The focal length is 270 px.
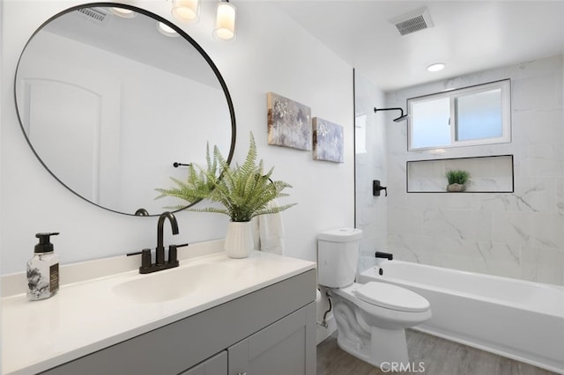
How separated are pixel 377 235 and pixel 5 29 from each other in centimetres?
318

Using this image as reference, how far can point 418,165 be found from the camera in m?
3.26

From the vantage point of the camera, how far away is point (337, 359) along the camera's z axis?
1944 millimetres

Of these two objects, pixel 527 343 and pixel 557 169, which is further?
pixel 557 169

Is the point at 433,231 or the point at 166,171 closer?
the point at 166,171

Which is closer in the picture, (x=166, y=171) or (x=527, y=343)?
(x=166, y=171)

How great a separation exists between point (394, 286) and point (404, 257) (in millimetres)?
1385

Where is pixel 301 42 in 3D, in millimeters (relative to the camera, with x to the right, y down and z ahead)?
(146, -1068, 2023)

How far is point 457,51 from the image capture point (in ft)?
7.82

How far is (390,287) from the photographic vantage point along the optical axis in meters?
2.01

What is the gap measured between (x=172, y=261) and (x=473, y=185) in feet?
10.0

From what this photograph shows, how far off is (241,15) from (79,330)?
5.42 ft

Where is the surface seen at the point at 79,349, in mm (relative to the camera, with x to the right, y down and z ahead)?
(-428, 344, 581)

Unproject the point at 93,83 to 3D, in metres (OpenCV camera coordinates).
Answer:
(-0.71, -0.40, 1.04)

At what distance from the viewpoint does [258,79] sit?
1.68m

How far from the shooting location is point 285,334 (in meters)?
1.06

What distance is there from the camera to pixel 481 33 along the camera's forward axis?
2121 millimetres

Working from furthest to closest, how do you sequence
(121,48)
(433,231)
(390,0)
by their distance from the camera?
(433,231) > (390,0) > (121,48)

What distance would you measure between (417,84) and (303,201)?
2.24m

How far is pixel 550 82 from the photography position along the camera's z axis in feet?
8.20

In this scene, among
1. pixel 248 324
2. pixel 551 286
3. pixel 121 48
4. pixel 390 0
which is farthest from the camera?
pixel 551 286

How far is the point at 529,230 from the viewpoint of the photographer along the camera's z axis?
2.56 metres

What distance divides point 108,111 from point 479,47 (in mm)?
2795
